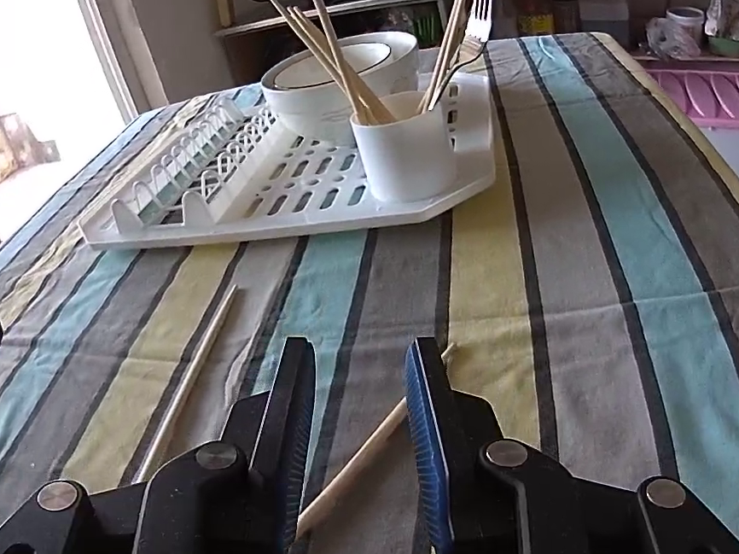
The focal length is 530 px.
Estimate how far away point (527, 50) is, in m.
0.628
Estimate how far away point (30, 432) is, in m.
0.270
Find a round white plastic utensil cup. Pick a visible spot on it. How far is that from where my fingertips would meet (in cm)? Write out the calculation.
Where the fingertips would meet: pixel (359, 367), depth: about 12.9 cm
Round white plastic utensil cup: pixel (409, 156), depth: about 35.3 cm
Ahead = object depth - fingertip depth = 35.3 - 12.9 = 22.4 cm
Right of the fingertips: about 3.5 cm
Down from the fingertips: about -8.1 cm
Total distance = sqrt(ahead^2 + right^2 + down^2) = sqrt(22.4^2 + 3.5^2 + (-8.1)^2) = 24.1 cm
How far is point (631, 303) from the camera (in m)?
0.253
